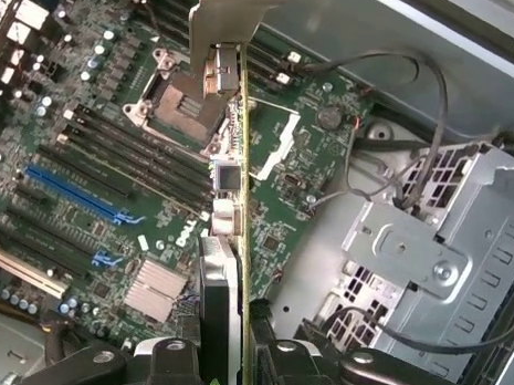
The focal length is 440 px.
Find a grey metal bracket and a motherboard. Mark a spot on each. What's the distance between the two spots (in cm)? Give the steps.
Grey metal bracket: pixel (391, 243), depth ≈ 31.3 cm
Motherboard: pixel (84, 216), depth ≈ 38.9 cm
Difference in the image plane ≈ 24.2 cm
Depth difference = 38.9 - 31.3 = 7.6 cm
Distance = sqrt(difference in the image plane^2 + depth difference^2) = sqrt(24.2^2 + 7.6^2) = 25.4 cm
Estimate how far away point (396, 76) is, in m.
0.341
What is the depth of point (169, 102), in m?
0.385
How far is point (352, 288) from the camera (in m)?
0.393
